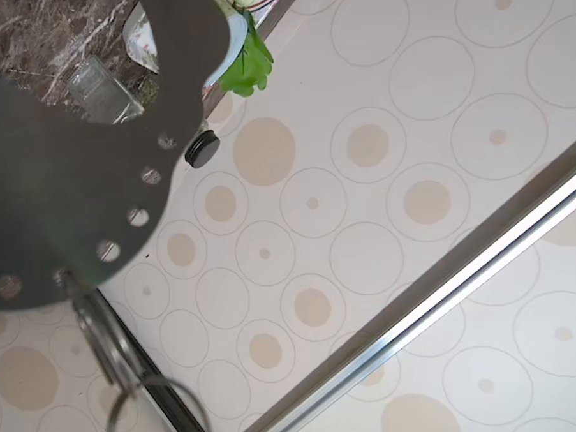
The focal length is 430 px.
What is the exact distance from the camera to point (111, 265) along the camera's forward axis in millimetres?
83

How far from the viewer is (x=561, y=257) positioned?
640 millimetres

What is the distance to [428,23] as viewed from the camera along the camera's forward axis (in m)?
0.653

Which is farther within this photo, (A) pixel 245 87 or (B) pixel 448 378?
(B) pixel 448 378

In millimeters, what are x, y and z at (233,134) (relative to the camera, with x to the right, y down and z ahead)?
(-97, -128, 724)

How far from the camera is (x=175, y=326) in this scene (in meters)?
0.780

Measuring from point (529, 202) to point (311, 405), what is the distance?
0.406 metres

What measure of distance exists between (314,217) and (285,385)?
273 mm

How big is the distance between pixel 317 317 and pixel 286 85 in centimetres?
35.1

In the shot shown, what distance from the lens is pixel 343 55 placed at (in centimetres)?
67.9

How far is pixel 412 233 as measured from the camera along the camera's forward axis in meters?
0.681

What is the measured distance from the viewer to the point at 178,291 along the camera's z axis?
2.537 feet

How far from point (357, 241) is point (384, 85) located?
0.216 metres

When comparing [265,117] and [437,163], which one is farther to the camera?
[265,117]

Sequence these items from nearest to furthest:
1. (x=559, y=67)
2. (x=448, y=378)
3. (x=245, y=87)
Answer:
1. (x=245, y=87)
2. (x=559, y=67)
3. (x=448, y=378)

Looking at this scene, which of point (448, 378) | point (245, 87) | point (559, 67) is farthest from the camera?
point (448, 378)

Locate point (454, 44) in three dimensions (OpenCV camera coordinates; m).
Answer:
(0.210, -0.214, 0.649)

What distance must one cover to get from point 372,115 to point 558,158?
0.227 m

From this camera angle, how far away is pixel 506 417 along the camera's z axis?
67.0 cm

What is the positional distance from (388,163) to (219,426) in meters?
0.519

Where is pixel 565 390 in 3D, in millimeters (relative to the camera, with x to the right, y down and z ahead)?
(346, 214, 652)

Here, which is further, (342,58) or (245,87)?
(342,58)

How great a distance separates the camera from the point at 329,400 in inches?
27.42
